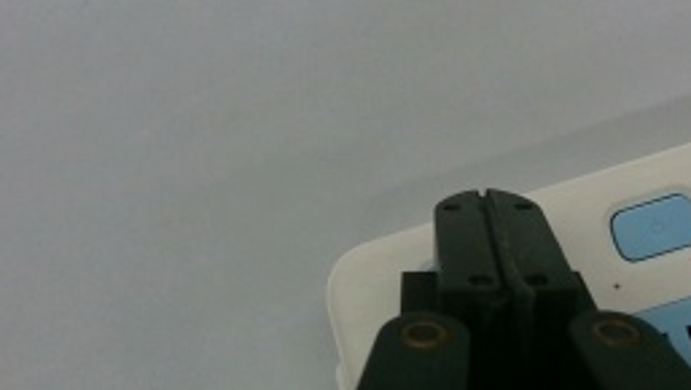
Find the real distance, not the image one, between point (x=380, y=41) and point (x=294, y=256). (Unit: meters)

0.068 m

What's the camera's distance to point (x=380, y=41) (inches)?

6.8 in

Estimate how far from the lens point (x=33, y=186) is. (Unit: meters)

0.197 m

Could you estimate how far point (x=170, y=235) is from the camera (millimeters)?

181 mm

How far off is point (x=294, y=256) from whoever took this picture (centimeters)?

16.9 cm

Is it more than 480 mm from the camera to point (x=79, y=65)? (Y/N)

N

